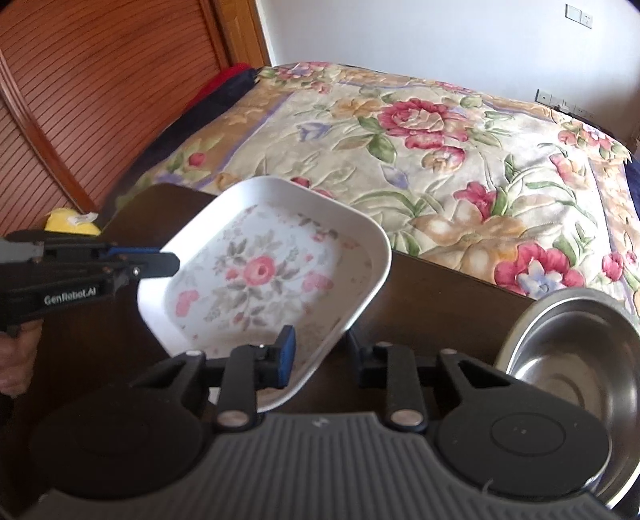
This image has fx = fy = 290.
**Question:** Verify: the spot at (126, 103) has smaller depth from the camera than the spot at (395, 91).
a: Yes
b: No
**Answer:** a: Yes

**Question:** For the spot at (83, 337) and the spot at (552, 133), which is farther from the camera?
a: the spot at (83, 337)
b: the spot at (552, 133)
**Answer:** b: the spot at (552, 133)

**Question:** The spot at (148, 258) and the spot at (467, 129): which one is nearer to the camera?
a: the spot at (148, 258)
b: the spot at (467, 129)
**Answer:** a: the spot at (148, 258)

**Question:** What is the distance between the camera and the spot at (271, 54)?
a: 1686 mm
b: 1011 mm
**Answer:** a: 1686 mm

